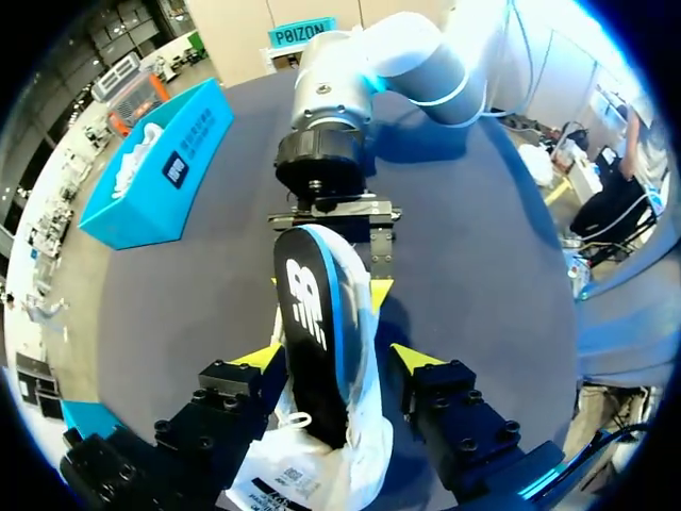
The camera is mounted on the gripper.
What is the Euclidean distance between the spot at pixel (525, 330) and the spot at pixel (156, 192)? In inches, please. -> 22.1
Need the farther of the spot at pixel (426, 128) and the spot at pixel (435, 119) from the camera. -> spot at pixel (426, 128)
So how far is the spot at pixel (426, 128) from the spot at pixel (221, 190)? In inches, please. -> 15.4
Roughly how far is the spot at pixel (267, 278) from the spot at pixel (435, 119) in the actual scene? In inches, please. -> 12.2
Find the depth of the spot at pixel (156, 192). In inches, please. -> 10.2
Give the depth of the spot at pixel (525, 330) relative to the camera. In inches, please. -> 7.9
